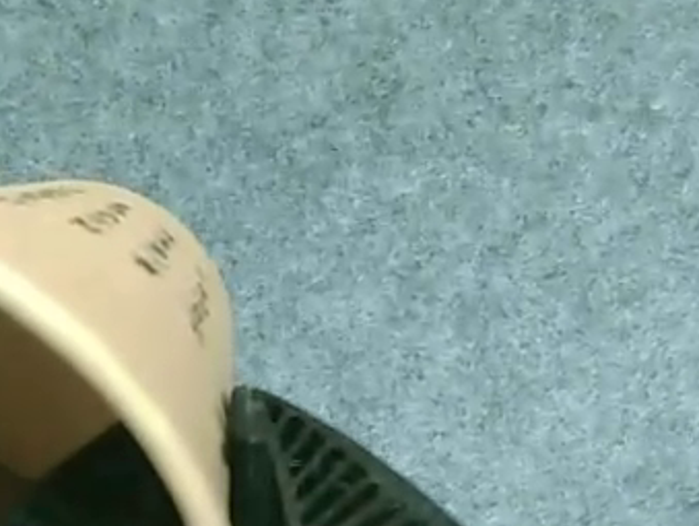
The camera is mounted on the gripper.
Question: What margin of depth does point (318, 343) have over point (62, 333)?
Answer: 20.4 cm.

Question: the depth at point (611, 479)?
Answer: 31.8 cm.

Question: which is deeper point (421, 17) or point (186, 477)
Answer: Point (421, 17).

